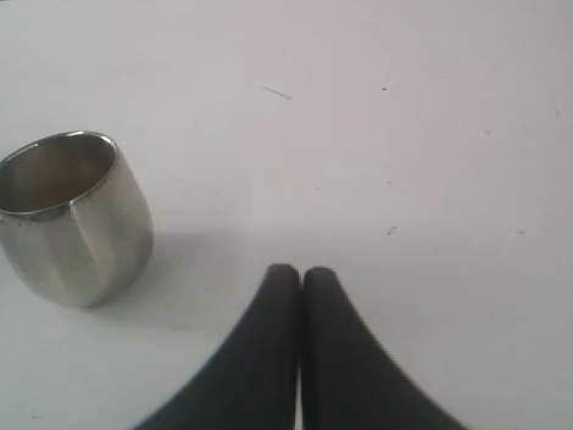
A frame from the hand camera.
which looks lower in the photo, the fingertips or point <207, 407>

point <207, 407>

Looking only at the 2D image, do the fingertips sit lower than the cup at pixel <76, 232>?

yes

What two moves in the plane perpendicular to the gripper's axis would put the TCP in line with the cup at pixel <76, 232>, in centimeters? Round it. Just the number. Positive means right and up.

(-11, -7)

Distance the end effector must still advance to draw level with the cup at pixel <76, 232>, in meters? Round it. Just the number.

0.16

